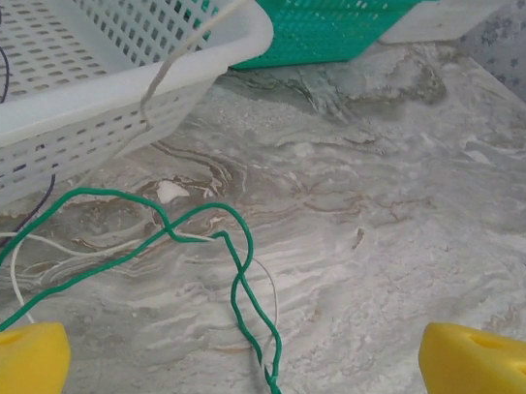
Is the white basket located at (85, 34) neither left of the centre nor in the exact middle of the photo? no
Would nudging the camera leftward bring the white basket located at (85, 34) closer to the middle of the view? yes
